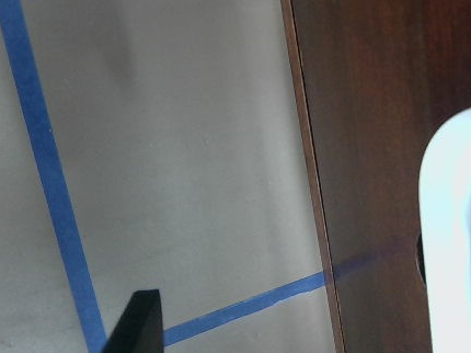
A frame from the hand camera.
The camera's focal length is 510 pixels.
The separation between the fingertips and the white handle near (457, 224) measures 5.8 cm.
